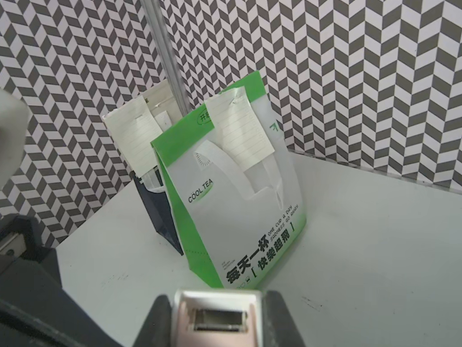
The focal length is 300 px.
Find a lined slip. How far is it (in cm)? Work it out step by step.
Pixel: (241, 135)
Endpoints: (217, 139), (258, 119)
Span in pixels = sqrt((258 - 217)**2 + (139 - 119)**2) = 46 px
Actual span ~ 6.3 cm
Distance from the camera = focal length * actual span / span in pixels = 300 * 6.3 / 46 = 41.1 cm
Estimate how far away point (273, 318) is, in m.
0.070
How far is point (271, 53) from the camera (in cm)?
59.5
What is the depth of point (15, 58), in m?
0.575
